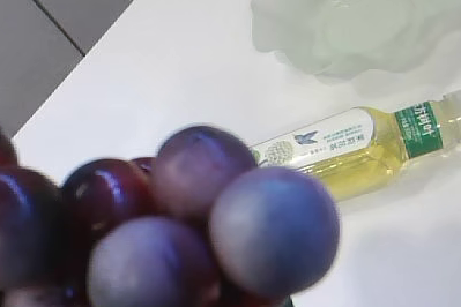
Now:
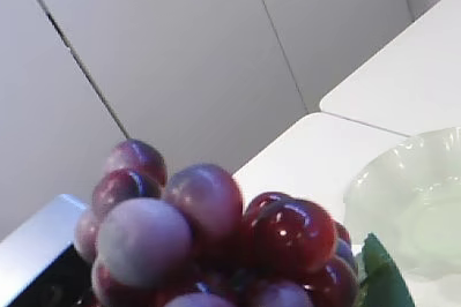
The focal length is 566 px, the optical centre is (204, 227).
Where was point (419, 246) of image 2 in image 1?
[334, 47]
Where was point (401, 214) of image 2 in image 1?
[314, 15]
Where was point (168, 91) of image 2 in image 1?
out of view
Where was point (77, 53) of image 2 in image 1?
out of view
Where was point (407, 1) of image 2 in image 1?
out of view
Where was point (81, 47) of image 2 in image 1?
out of view
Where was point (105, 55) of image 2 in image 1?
out of view
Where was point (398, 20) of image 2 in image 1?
out of view
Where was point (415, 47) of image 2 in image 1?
out of view
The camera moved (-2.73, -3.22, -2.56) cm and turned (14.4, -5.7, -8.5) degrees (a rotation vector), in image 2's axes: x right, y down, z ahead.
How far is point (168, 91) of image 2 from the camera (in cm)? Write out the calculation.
Match in image 1: out of view, so can't triangulate
Depth by eye ≈ 126.4 cm
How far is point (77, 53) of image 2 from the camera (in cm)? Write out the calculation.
Match in image 1: out of view, so can't triangulate
Depth by eye ≈ 114.3 cm
